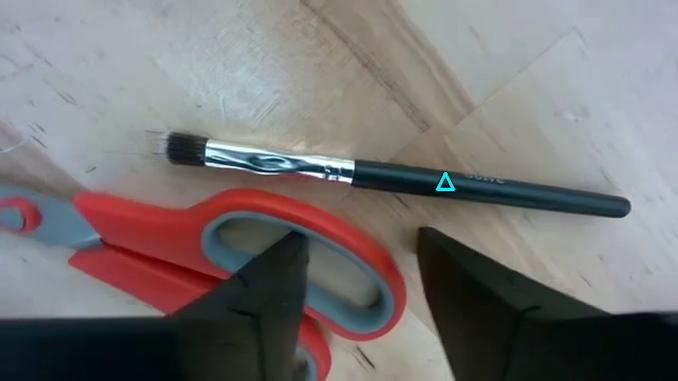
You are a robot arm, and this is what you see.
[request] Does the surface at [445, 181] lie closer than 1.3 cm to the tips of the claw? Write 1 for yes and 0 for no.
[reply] 0
